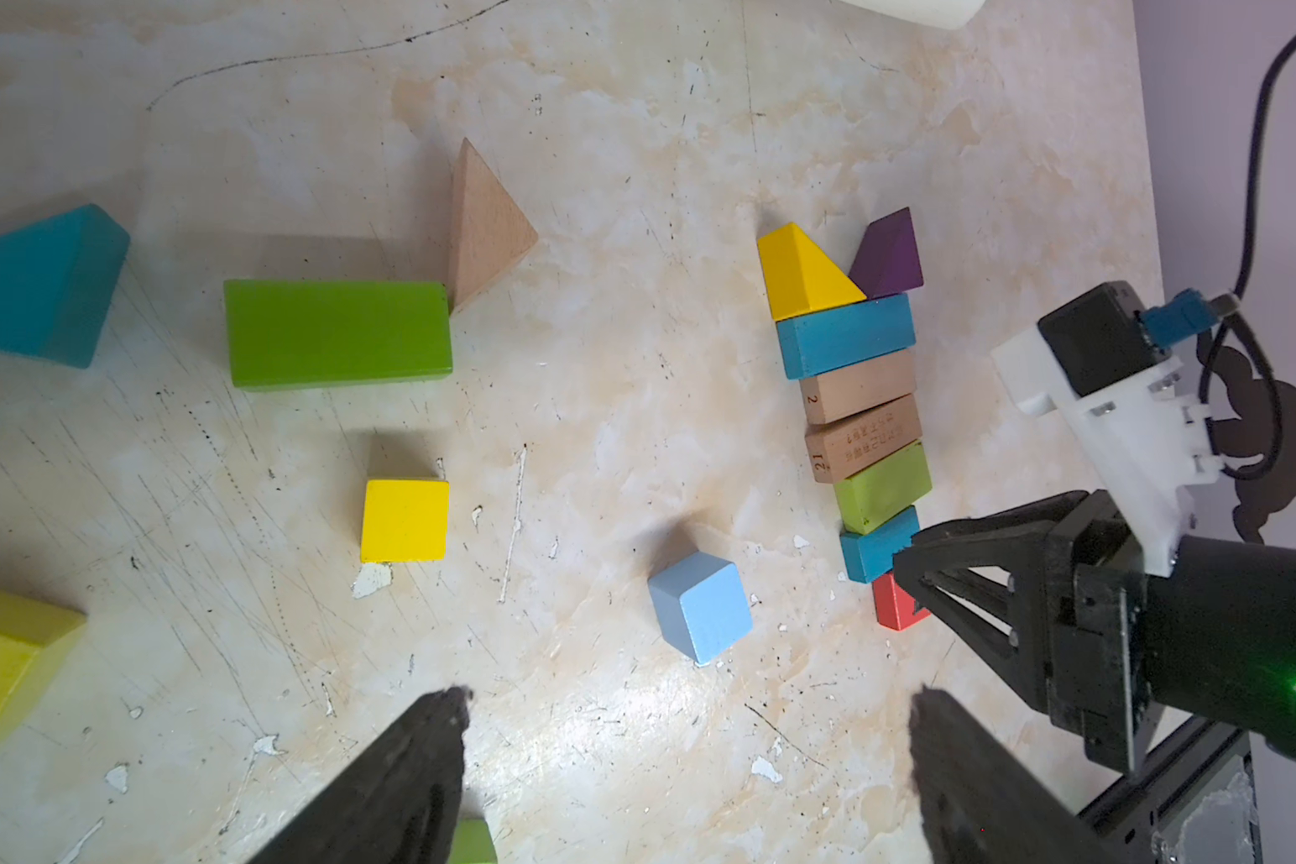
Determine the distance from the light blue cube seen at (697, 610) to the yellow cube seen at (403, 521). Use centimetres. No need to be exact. 12 centimetres.
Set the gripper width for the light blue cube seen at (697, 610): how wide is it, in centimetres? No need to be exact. 4 centimetres.
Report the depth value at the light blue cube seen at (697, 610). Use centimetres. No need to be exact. 23 centimetres.
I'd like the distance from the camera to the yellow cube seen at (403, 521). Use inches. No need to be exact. 7 inches.
